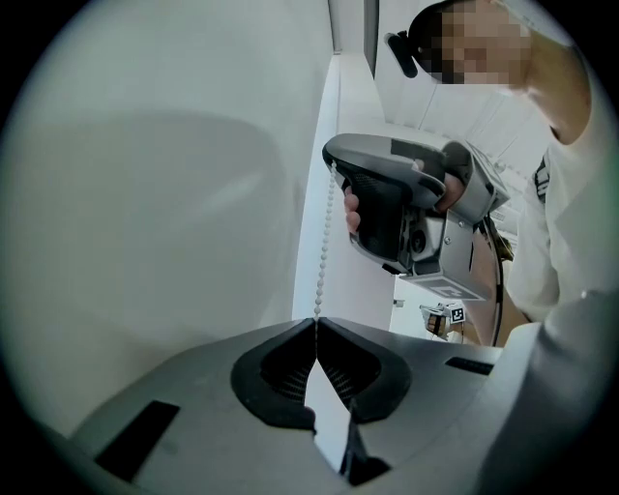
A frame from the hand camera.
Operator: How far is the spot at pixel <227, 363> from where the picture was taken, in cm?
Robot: approx. 4.1 cm
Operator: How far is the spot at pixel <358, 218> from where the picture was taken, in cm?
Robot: approx. 12.4 cm
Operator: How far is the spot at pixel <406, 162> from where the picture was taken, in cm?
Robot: approx. 8.2 cm
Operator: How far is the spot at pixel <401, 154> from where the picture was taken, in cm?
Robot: approx. 8.3 cm
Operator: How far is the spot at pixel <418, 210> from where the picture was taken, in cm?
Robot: approx. 10.6 cm
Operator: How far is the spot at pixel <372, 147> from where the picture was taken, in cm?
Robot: approx. 9.2 cm
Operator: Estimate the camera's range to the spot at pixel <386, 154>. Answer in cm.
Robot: approx. 8.7 cm
